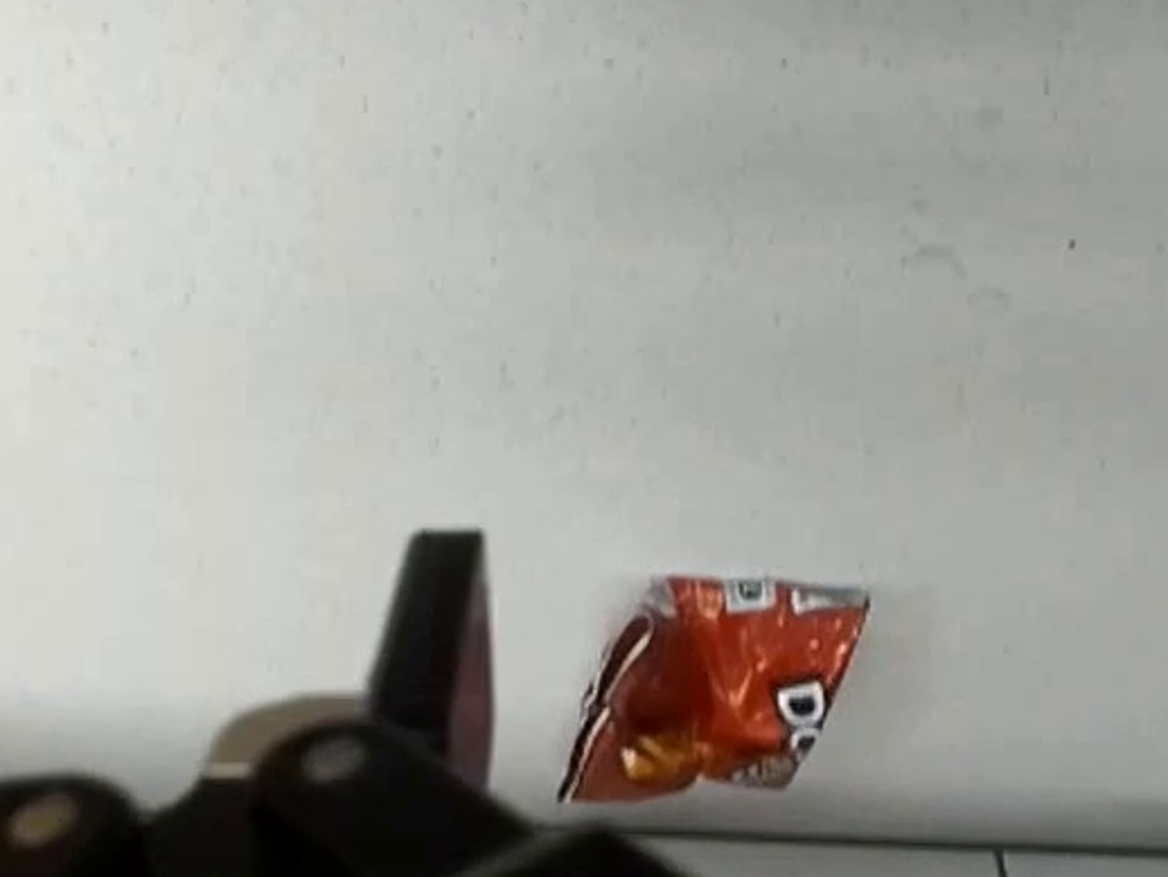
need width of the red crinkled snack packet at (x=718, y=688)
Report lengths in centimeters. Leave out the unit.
10.8
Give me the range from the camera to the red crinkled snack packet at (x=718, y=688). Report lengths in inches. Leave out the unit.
28.5
